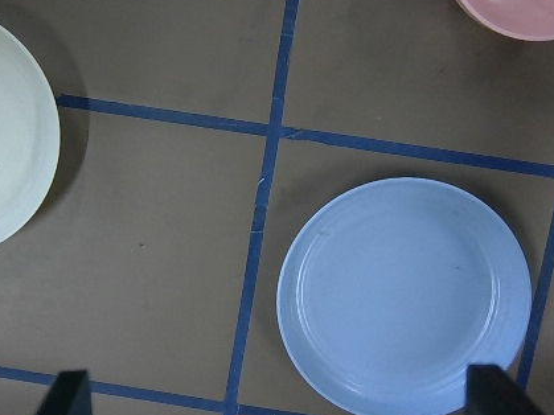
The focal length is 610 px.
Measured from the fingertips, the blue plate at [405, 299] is 38.0 centimeters away.
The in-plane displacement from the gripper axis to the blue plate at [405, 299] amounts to 13.3 centimeters right and 9.6 centimeters down.
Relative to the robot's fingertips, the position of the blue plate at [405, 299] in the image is higher.
